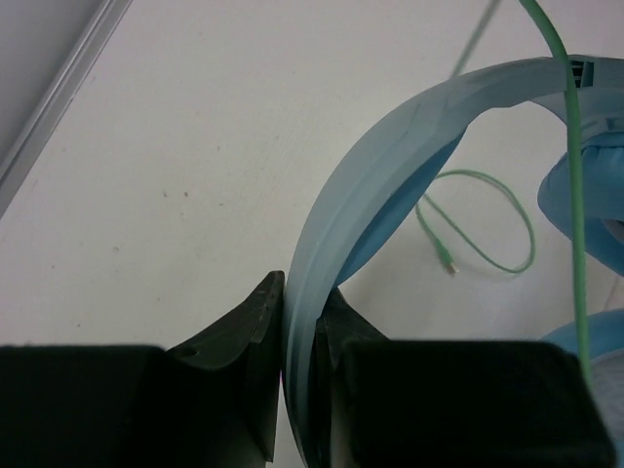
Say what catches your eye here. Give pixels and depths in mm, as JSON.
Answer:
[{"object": "blue headband", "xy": [390, 166], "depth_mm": 94}]

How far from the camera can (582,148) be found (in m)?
0.13

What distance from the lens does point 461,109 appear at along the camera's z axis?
96mm

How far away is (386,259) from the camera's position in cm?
43.3

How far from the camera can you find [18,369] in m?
0.03

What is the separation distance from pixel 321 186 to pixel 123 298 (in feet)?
0.89

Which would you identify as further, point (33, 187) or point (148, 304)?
point (33, 187)

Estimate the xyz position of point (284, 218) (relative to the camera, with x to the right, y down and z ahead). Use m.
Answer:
(-0.035, -0.019, 0.450)

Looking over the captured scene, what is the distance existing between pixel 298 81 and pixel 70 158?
31.0cm

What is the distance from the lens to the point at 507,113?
17.83 inches

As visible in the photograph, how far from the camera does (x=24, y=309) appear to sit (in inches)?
17.86

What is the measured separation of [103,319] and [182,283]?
104 millimetres

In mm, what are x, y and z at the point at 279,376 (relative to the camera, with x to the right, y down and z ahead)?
(-11, 44, 118)

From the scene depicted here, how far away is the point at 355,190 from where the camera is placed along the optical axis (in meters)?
0.10

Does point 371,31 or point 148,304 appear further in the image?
point 371,31

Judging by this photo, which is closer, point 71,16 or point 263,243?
point 263,243

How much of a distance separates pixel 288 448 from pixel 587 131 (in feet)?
1.33

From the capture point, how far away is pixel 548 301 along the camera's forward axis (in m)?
0.41
